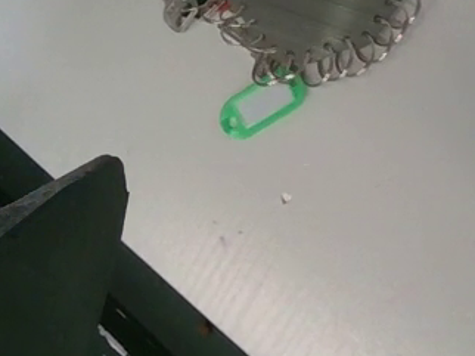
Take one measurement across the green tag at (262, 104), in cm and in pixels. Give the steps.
Actual size: about 4.8 cm
Edge pixels: (222, 127), (301, 82)
Size in the image = sqrt((301 - 222)^2 + (127 - 82)^2) = 91 px
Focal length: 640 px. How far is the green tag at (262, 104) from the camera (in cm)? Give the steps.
Distance = focal length * actual size / size in the image = 640 * 4.8 / 91 = 33.8 cm
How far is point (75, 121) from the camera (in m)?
0.359
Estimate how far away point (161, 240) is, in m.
0.326
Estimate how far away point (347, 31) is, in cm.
31.4
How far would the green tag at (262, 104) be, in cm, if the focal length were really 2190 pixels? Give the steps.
Distance = focal length * actual size / size in the image = 2190 * 4.8 / 91 = 115.5 cm
